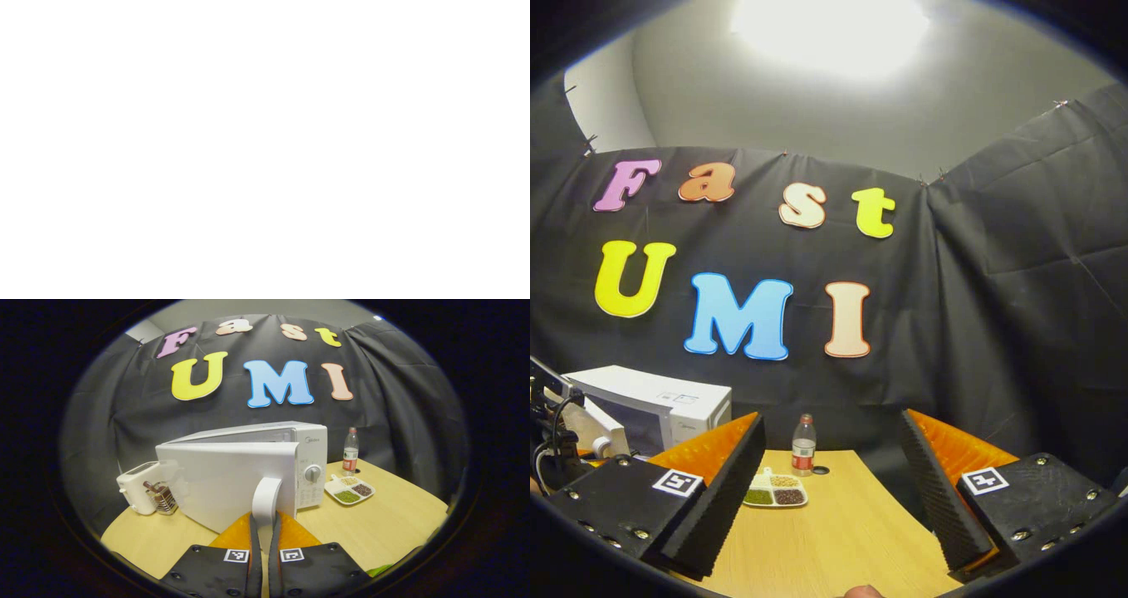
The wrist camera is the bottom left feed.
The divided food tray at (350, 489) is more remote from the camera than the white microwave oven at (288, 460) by 294 millimetres.
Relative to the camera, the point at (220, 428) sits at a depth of 665 millimetres.
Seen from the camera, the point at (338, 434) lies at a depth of 750 millimetres.
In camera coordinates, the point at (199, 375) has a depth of 594 millimetres.
